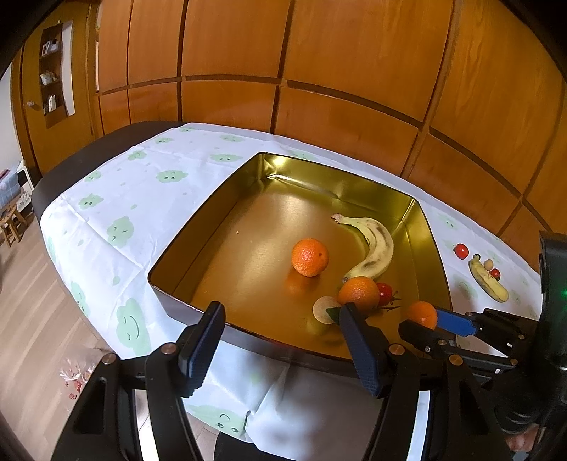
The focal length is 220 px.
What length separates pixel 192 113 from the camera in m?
0.604

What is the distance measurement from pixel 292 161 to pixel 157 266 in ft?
0.864

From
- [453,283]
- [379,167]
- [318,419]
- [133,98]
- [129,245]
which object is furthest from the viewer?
[133,98]

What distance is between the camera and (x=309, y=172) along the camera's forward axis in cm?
33.7

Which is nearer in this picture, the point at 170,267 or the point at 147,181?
the point at 170,267

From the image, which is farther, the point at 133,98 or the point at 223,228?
the point at 133,98

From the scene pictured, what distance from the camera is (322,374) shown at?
165 mm

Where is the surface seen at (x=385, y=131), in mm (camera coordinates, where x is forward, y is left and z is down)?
(435, -254, -285)

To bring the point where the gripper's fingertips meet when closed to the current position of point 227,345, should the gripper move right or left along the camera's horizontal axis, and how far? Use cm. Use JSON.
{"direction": "left", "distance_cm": 4.7}

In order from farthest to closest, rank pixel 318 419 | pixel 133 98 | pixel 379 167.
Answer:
pixel 133 98 → pixel 379 167 → pixel 318 419

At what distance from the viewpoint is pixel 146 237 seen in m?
0.243

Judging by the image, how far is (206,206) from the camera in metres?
0.221

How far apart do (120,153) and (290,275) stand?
546 millimetres

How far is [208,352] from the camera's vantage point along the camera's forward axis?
8.4 cm

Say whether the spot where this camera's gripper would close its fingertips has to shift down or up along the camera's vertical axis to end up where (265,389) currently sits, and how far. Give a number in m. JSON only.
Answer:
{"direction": "down", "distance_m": 0.083}

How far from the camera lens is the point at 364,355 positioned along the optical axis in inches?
3.03

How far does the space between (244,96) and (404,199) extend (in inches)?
20.14

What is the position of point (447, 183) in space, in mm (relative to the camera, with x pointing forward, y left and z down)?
(435, -440, -170)

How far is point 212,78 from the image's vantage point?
19.41 inches

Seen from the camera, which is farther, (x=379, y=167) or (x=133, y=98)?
(x=133, y=98)

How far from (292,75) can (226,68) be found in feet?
0.681

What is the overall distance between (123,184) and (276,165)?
0.975ft

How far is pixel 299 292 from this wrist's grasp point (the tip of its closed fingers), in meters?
0.094

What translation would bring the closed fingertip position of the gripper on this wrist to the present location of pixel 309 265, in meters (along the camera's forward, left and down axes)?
(0.083, -0.028, -0.016)

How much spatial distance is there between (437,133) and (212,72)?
2.136 ft

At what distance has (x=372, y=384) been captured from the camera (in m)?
0.065

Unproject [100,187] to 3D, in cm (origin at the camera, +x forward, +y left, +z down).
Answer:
(31.2, 36.6, -12.1)
